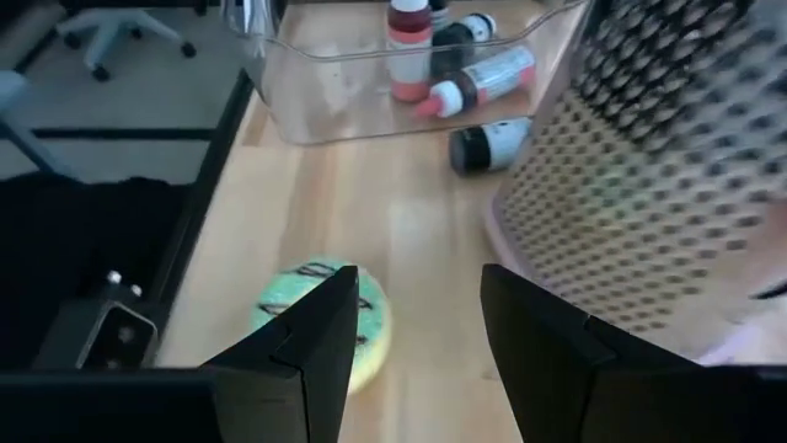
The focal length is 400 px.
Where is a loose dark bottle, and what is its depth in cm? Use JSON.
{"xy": [485, 140], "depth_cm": 29.2}
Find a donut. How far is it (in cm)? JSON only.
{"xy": [284, 292], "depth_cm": 23.0}
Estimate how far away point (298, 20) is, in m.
0.451
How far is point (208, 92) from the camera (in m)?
1.730
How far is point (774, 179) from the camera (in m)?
0.121
